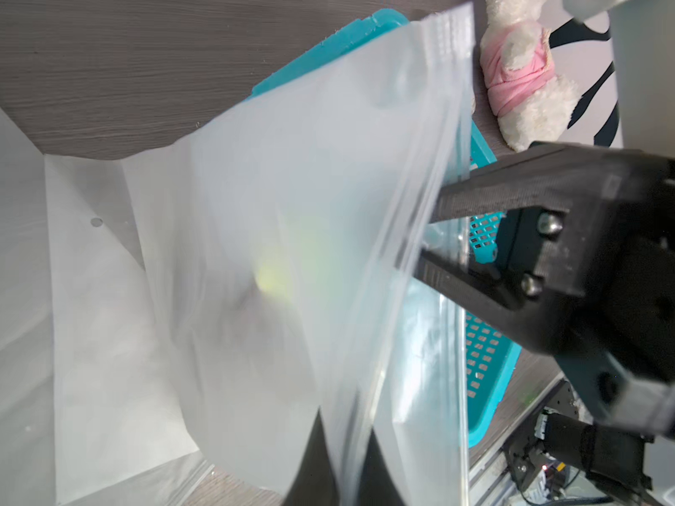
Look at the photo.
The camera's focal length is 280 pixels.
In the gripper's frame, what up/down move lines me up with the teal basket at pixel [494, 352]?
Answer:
Down by 15.2 centimeters
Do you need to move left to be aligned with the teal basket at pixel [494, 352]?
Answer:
No
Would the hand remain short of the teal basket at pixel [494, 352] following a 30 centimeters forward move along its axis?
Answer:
No
